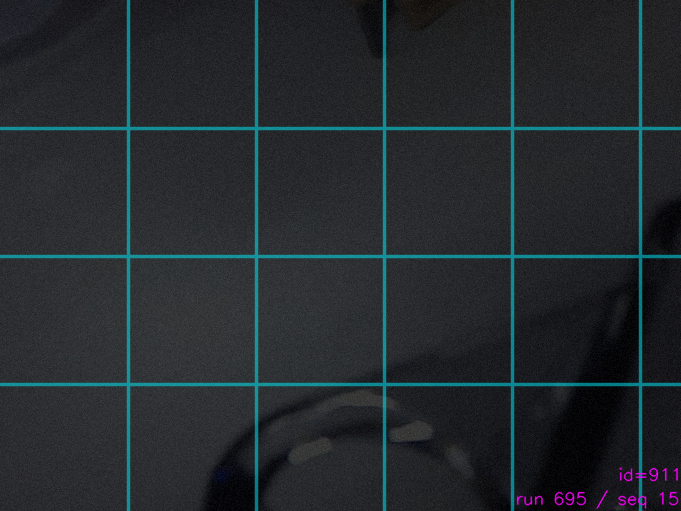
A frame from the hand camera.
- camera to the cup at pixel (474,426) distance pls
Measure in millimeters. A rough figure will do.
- 162 mm
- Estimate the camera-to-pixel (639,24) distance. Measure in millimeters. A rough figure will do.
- 194 mm
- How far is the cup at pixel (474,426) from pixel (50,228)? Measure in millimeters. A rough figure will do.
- 162 mm
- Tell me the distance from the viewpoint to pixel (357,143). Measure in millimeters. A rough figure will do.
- 211 mm
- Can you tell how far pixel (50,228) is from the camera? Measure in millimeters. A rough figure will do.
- 241 mm
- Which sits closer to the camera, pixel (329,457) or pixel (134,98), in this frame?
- pixel (329,457)
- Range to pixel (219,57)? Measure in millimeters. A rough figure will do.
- 248 mm
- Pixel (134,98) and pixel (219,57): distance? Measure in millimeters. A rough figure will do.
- 35 mm
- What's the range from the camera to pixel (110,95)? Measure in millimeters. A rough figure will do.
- 259 mm
